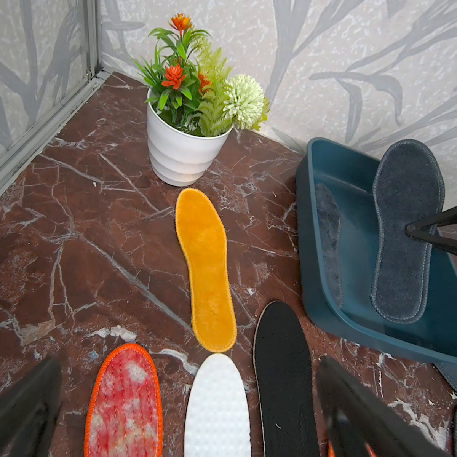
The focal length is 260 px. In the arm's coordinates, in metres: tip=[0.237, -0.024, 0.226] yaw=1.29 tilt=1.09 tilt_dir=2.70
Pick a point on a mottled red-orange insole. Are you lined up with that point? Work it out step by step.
Mottled red-orange insole: at (125, 411)
Going straight down, the gripper lands at: (132, 399)
Offset right in the image ≈ -0.006 m
Offset up in the image ≈ -0.010 m
Image right, in the arm's axes = (cos(yaw), sin(yaw)) = (cos(1.29), sin(1.29)) = (0.277, 0.961)
Image up, in the arm's axes = (-sin(yaw), cos(yaw)) = (-0.961, 0.277)
Move = offset right × image right + offset up × image up = -0.006 × (0.277, 0.961) + (-0.010) × (-0.961, 0.277) = (0.008, -0.009) m
Target = tip + move = (0.237, -0.024) + (0.008, -0.009) = (0.245, -0.033) m
Distance to move = √(0.008² + (-0.009)²) = 0.012 m
Lined up (within 0.02 m)? 0.012 < 0.02, so yes
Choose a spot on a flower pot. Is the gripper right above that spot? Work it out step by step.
Flower pot: at (183, 154)
Going straight down, the gripper lands at: (132, 399)
Offset right in the image ≈ 0.030 m
Offset up in the image ≈ 0.269 m
Image right, in the arm's axes = (cos(yaw), sin(yaw)) = (cos(1.29), sin(1.29)) = (0.277, 0.961)
Image up, in the arm's axes = (-sin(yaw), cos(yaw)) = (-0.961, 0.277)
Move = offset right × image right + offset up × image up = 0.030 × (0.277, 0.961) + 0.269 × (-0.961, 0.277) = (-0.250, 0.103) m
Target = tip + move = (0.237, -0.024) + (-0.250, 0.103) = (-0.013, 0.079) m
Distance to move = √((-0.250)² + 0.103²) = 0.270 m
Lined up (within 0.02 m)? 0.270 ≥ 0.02, so no
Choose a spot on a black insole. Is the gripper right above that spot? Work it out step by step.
Black insole: at (282, 360)
Going straight down, the gripper lands at: (132, 399)
Offset right in the image ≈ 0.182 m
Offset up in the image ≈ 0.039 m
Image right, in the arm's axes = (cos(yaw), sin(yaw)) = (cos(1.29), sin(1.29)) = (0.277, 0.961)
Image up, in the arm's axes = (-sin(yaw), cos(yaw)) = (-0.961, 0.277)
Move = offset right × image right + offset up × image up = 0.182 × (0.277, 0.961) + 0.039 × (-0.961, 0.277) = (0.013, 0.186) m
Target = tip + move = (0.237, -0.024) + (0.013, 0.186) = (0.250, 0.162) m
Distance to move = √(0.013² + 0.186²) = 0.186 m
Lined up (within 0.02 m)? 0.186 ≥ 0.02, so no
